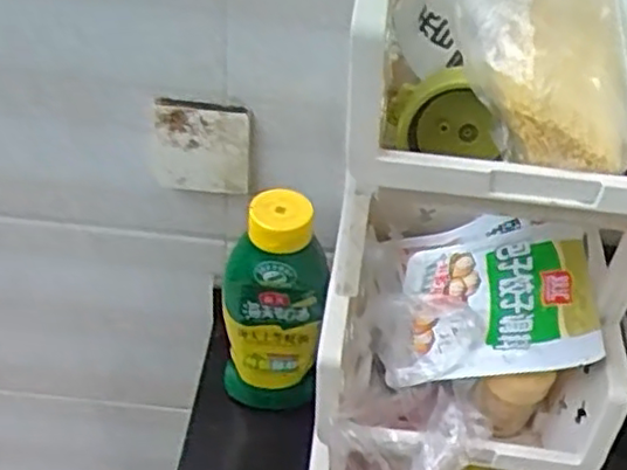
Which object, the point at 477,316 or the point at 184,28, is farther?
the point at 184,28

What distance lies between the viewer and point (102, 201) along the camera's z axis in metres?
0.763

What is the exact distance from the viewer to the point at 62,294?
2.833 ft

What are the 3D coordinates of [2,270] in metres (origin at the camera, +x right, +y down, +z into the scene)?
(-0.337, 0.039, 0.849)

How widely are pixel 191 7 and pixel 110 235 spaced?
277 millimetres

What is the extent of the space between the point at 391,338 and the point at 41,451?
27.53 inches

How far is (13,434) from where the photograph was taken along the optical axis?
1064mm

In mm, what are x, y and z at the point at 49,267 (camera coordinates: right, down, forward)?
(-282, 34, 835)

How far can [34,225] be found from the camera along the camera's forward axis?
79.7cm

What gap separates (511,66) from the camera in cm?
35.9

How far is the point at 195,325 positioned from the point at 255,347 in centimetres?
18.1

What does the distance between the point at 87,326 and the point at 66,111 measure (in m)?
0.297

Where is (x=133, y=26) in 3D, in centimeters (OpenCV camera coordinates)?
(-14.6, -17.0, 63.4)

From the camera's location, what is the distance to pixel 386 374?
57.6 centimetres

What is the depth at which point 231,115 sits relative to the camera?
26.55 inches

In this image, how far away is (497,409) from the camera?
1.831 feet

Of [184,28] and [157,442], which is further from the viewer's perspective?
[157,442]

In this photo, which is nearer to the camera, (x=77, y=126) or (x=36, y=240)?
(x=77, y=126)

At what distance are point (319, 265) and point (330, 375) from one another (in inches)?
6.79

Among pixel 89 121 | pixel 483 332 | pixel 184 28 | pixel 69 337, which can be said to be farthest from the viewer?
pixel 69 337

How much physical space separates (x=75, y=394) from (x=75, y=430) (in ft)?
0.292

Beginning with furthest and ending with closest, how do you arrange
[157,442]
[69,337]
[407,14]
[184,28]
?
[157,442], [69,337], [184,28], [407,14]

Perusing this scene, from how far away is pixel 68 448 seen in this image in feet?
3.515
